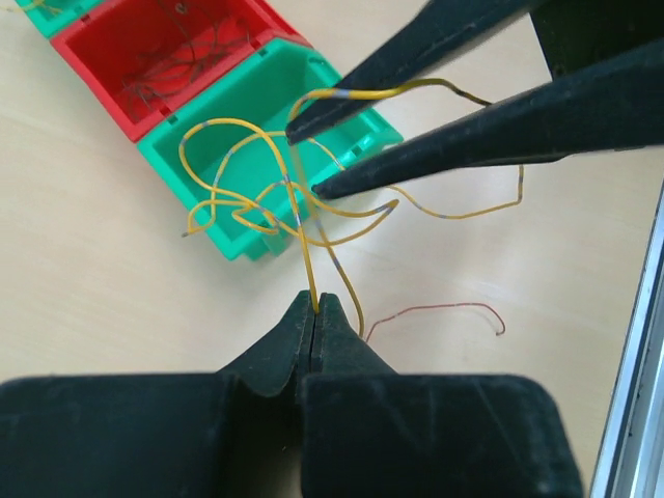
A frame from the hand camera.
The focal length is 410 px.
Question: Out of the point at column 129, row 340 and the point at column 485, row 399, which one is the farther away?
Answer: the point at column 129, row 340

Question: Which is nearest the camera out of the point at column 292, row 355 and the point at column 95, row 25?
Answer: the point at column 292, row 355

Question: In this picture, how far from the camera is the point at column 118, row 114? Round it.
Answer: 12 in

